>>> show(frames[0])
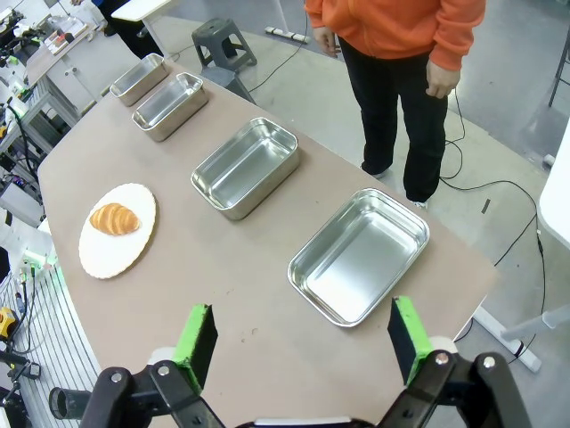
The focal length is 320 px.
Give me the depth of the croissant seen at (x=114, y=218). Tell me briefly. I'd estimate 59 centimetres.
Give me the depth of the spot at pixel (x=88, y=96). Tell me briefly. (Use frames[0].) Roughly 261 centimetres from the viewpoint.
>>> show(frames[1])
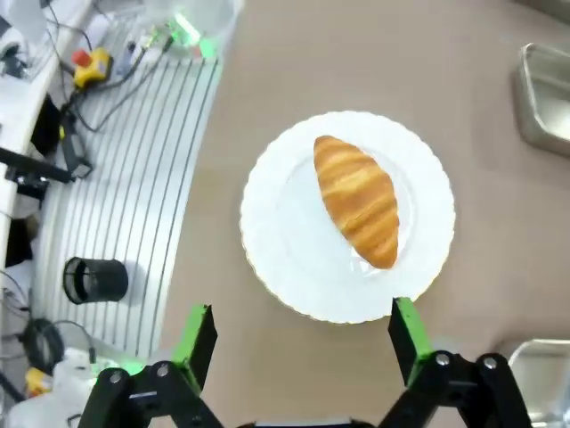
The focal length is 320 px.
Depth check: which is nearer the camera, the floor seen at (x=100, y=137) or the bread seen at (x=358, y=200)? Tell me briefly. The bread is in front.
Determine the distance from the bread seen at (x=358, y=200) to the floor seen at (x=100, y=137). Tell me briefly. 61 centimetres
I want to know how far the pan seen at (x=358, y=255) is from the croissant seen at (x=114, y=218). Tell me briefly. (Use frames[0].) roughly 48 centimetres
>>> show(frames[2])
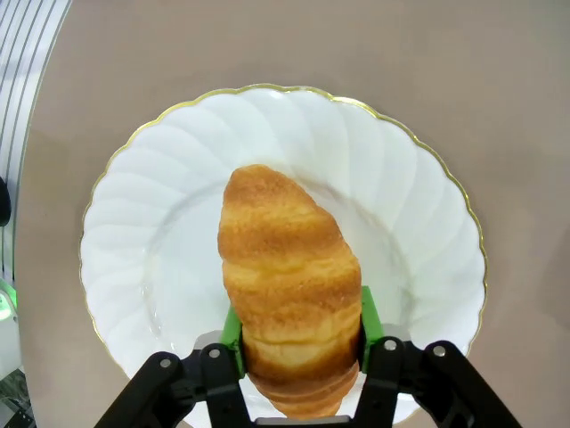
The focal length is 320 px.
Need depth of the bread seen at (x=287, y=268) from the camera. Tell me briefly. About 11 centimetres.
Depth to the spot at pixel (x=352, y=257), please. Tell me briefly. Its depth is about 12 centimetres.
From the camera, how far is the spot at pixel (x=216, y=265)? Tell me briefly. About 16 centimetres.
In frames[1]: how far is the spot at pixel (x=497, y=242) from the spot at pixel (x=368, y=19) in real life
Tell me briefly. It comes to 33 centimetres.
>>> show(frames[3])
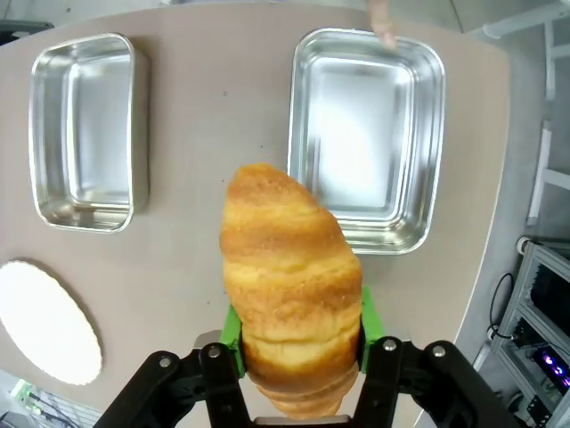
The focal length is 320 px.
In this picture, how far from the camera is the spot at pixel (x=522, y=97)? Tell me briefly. Its depth is about 103 centimetres.
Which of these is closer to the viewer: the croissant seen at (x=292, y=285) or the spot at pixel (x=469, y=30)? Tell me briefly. Pretty sure it's the croissant seen at (x=292, y=285).
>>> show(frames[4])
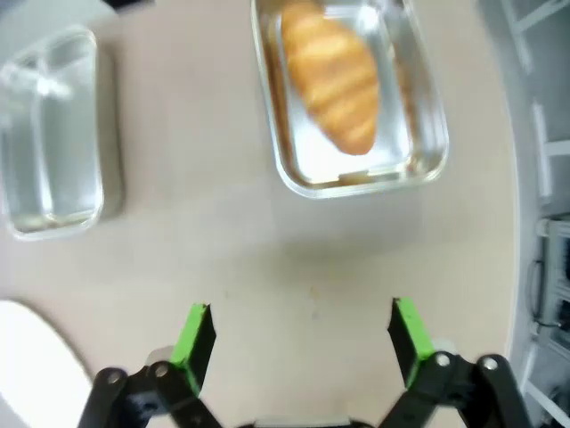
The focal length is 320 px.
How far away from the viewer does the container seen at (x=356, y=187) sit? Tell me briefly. That's 22 centimetres.
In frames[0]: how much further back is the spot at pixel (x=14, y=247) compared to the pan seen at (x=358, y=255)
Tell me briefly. by 30 centimetres
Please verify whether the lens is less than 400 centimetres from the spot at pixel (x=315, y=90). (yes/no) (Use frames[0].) yes
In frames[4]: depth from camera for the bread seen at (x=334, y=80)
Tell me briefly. Estimated at 22 centimetres.
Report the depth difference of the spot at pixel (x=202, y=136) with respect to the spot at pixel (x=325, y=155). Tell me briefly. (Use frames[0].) Just about 12 centimetres.
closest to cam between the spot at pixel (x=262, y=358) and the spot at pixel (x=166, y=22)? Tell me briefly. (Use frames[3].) The spot at pixel (x=262, y=358) is closer to the camera.
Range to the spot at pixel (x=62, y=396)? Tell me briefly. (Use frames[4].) Around 30 centimetres.
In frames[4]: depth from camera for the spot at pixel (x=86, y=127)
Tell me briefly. Close to 27 centimetres.
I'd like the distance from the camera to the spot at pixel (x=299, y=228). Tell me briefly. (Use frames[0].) I'd estimate 52 centimetres.
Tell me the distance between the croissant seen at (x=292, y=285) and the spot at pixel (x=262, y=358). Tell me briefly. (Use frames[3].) 3 centimetres
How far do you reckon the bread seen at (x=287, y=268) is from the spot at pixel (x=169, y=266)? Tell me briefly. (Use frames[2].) They're about 8 centimetres apart.
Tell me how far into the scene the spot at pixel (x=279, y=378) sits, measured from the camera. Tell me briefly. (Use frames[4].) It's about 29 centimetres away.
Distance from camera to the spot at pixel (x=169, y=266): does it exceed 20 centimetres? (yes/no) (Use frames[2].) no
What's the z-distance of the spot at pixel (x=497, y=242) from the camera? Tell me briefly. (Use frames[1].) Around 29 centimetres.
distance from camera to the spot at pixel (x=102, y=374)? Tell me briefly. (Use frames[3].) Roughly 40 centimetres.
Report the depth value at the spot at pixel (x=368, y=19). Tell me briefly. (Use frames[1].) 37 centimetres, roughly.
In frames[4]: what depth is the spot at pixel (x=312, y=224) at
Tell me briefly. 28 centimetres, roughly.
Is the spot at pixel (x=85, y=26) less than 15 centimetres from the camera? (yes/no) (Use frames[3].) no
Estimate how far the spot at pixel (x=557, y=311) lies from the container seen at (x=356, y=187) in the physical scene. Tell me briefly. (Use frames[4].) Roughly 145 centimetres in a straight line.
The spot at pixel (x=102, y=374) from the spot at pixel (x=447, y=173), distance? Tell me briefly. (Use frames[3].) Around 55 centimetres.
